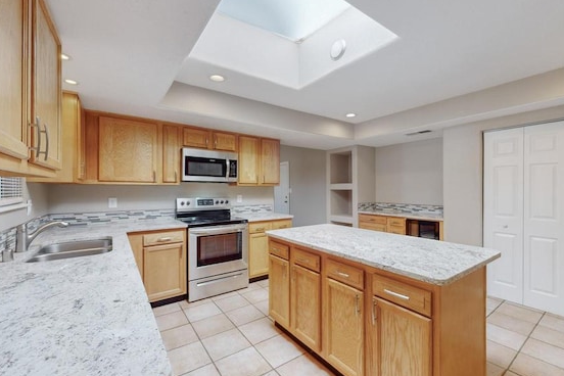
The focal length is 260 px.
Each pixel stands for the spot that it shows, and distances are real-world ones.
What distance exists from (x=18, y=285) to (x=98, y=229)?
168cm

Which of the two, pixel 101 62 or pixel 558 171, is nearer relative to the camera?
pixel 101 62

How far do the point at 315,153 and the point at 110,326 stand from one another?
17.7 ft

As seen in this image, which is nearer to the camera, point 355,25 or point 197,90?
point 355,25

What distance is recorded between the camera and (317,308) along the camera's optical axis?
1882 millimetres

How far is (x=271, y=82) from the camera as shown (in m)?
2.54

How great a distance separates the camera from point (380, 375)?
1447 millimetres

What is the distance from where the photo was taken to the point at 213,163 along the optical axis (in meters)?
3.40

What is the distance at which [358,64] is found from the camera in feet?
7.24

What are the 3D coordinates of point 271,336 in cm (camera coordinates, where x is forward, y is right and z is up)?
(225, -9, -130)

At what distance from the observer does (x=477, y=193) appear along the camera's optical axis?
10.4ft

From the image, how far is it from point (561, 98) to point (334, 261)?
2.64m

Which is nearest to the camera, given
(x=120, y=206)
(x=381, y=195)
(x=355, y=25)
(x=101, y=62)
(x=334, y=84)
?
(x=101, y=62)

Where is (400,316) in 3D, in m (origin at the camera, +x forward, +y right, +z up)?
(1.35, 0.62, -0.67)

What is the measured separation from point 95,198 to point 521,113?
15.9ft

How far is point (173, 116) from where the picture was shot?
115 inches

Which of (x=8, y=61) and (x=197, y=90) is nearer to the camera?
(x=8, y=61)

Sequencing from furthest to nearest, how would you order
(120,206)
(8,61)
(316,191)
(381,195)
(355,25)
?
(316,191)
(381,195)
(120,206)
(355,25)
(8,61)

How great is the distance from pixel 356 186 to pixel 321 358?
126 inches

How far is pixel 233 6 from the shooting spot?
2.16 m

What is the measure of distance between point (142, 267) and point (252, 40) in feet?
8.18

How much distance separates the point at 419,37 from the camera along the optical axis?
180cm

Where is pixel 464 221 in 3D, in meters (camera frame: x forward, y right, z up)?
(3.30, 2.32, -0.42)
